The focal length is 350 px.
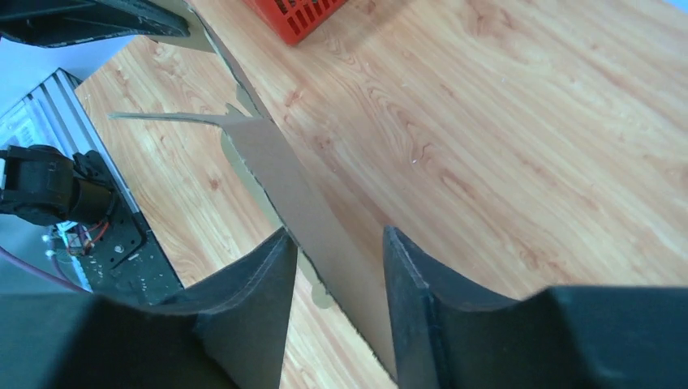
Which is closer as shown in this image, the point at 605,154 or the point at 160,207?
the point at 605,154

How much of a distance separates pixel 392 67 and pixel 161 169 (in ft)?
1.239

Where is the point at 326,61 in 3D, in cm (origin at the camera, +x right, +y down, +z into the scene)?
(-2.1, -19.4, 51.3)

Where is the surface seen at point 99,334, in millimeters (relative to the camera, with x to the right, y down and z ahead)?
(-25, 15, 36)

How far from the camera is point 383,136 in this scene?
46.2cm

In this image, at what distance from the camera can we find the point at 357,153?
0.465 m

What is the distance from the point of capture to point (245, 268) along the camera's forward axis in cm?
9.5

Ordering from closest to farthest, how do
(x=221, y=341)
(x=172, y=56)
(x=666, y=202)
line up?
(x=221, y=341), (x=666, y=202), (x=172, y=56)

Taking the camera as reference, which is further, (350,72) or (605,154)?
(350,72)

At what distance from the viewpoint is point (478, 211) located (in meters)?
0.411

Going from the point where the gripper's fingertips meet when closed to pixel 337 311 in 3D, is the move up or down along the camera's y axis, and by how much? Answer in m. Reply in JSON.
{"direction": "down", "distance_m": 0.126}

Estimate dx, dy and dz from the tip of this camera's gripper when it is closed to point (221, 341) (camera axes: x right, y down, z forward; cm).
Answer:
(-1.5, 0.8, -8.8)

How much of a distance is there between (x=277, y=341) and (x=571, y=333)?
0.093 meters

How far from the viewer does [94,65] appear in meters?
0.653

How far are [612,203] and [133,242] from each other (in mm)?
616

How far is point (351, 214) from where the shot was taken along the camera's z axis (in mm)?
446

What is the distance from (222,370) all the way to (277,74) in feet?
1.687

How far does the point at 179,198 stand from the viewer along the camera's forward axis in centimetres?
51.1

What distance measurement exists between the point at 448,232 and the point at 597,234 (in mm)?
157

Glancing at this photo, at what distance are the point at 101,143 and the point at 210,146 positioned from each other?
0.208 metres

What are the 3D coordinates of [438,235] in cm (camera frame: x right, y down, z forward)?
(11.7, 5.1, 41.5)

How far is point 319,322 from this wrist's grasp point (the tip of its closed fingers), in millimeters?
306

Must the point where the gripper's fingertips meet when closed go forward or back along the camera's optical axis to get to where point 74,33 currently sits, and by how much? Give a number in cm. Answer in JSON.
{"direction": "forward", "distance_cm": 2.2}

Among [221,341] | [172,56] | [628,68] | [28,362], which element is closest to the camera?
[28,362]

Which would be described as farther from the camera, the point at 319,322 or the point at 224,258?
the point at 224,258

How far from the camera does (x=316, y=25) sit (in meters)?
0.524

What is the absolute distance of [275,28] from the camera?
1.584ft
